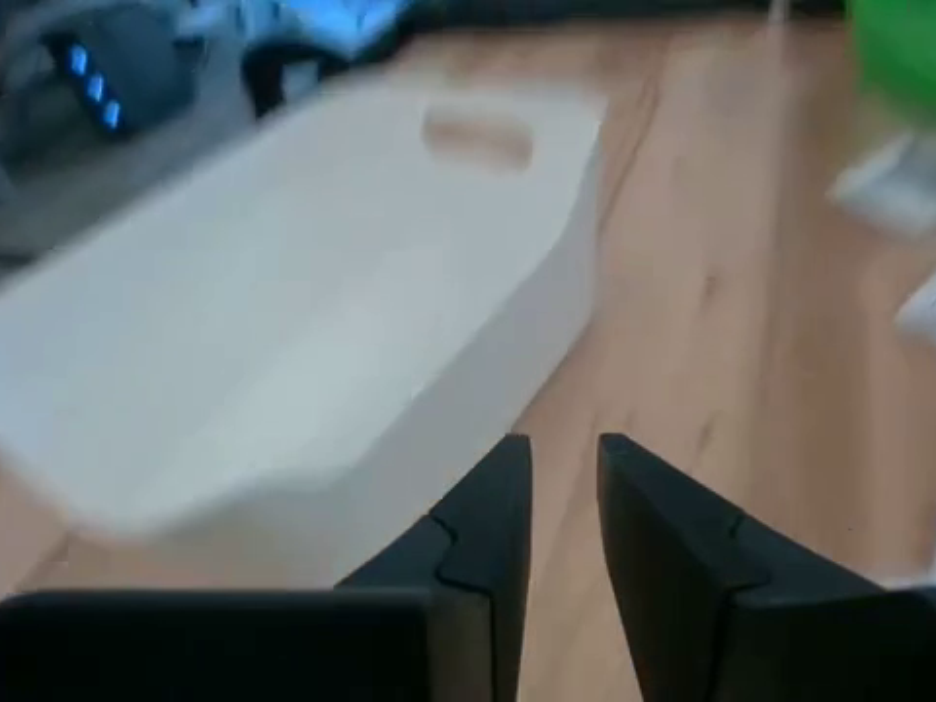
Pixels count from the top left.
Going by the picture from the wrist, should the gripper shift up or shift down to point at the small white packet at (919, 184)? Up
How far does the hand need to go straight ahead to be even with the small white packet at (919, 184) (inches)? About 8.1 inches
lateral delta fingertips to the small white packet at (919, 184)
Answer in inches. Right by 7.1 inches
